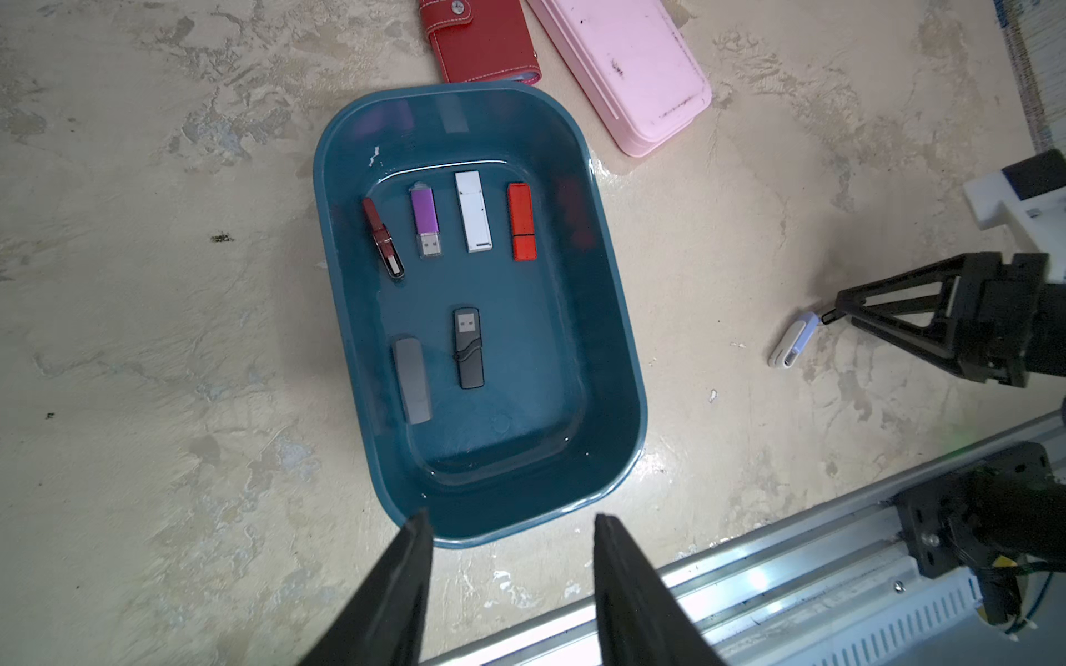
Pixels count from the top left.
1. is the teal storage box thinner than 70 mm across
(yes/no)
No.
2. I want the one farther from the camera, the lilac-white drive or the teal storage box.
lilac-white drive
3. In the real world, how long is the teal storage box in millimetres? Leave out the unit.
243
